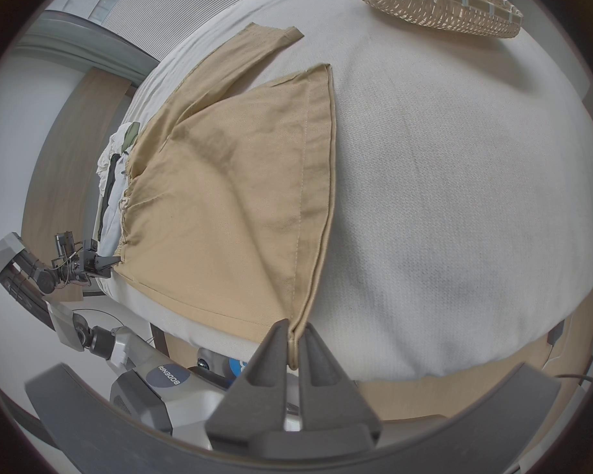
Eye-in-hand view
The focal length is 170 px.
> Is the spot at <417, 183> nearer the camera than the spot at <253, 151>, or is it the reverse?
spot at <417, 183>
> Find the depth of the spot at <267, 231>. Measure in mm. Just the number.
137
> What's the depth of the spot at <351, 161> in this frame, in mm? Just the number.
113
